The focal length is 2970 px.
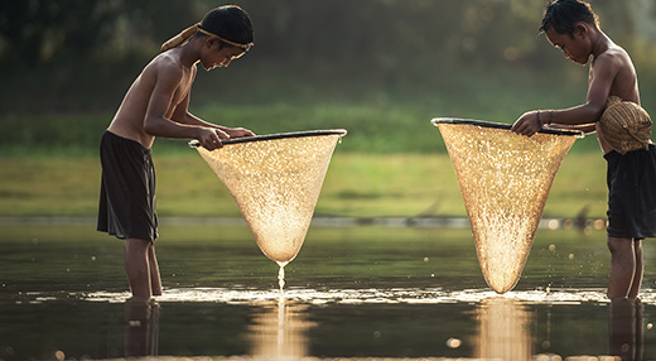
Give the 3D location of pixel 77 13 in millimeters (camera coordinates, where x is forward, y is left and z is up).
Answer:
(65931, 5543, 3701)

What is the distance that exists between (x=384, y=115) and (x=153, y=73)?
39.9 m

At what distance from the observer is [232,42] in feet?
60.2

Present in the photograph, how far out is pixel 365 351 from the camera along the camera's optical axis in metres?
13.8

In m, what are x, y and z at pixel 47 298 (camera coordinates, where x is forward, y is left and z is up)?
(18.93, 1.78, -0.75)

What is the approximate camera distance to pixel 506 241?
750 inches

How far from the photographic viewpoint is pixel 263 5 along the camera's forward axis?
224 feet

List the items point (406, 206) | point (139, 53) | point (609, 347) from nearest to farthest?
point (609, 347) < point (406, 206) < point (139, 53)

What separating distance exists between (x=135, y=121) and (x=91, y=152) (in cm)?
3332

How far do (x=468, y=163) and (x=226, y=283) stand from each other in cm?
280

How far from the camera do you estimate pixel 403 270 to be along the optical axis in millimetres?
23521

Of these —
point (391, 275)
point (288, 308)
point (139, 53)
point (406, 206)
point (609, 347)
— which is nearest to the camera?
point (609, 347)

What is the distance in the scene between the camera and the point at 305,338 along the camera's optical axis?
1481 cm

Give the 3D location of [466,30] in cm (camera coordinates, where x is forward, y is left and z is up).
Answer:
(7485, -348, 377)

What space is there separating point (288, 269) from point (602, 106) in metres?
6.12

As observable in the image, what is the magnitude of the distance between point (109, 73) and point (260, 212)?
49.9m

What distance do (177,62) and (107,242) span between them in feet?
37.5

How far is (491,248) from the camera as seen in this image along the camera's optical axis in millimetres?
19079

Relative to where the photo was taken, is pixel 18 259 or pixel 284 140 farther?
pixel 18 259

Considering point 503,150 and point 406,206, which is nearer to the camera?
point 503,150

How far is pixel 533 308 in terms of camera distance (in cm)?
1799

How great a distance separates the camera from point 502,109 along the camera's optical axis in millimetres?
65953

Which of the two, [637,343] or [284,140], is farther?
[284,140]
